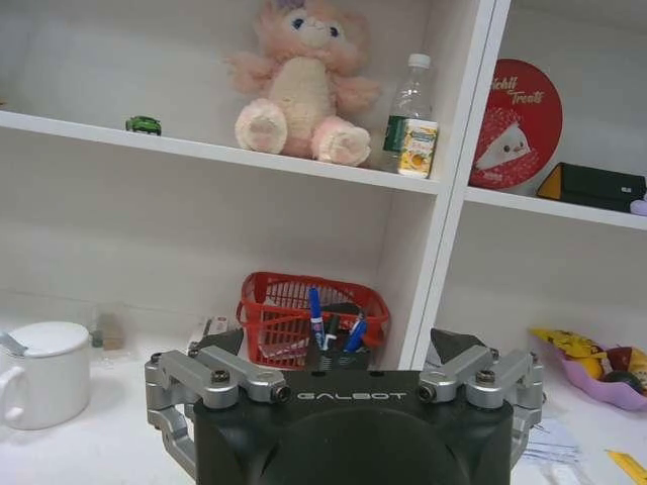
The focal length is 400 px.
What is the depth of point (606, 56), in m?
0.737
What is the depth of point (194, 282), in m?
0.797
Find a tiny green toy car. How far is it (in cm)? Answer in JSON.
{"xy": [143, 123], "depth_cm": 58.0}
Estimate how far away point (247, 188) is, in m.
0.760
